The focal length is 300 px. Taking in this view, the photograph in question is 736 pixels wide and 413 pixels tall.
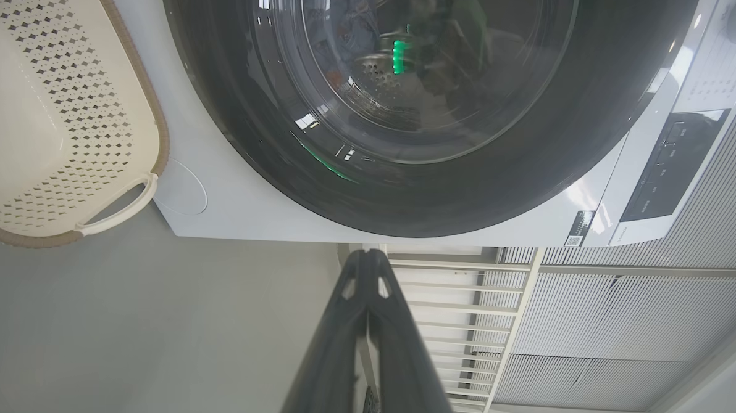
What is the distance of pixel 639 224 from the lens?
366mm

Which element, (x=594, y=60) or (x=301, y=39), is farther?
(x=301, y=39)

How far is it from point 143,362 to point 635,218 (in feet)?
2.494

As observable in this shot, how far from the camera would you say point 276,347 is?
946 millimetres

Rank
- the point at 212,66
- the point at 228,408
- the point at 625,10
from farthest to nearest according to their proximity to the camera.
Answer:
1. the point at 228,408
2. the point at 212,66
3. the point at 625,10

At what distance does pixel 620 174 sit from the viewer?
333 millimetres

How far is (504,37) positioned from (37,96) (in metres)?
0.555

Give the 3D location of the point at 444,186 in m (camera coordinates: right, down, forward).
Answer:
(0.090, -0.024, 0.357)

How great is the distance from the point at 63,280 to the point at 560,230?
2.156 feet

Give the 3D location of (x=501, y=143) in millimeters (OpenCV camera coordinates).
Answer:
(148, -71, 334)

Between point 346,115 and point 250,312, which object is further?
point 250,312

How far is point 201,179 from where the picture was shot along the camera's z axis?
1.489ft

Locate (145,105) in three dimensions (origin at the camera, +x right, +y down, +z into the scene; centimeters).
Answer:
(-27.6, -12.6, 37.1)

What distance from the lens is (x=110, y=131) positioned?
0.378m

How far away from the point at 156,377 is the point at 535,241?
0.658 meters

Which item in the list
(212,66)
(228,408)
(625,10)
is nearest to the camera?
(625,10)

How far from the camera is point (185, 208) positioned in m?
0.498

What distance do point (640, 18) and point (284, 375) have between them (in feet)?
3.777

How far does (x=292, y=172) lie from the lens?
1.212 ft

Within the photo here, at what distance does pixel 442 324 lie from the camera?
1686mm

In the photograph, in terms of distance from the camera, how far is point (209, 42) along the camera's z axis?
29.9 centimetres

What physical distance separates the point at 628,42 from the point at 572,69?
47mm

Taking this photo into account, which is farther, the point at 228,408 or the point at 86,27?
the point at 228,408
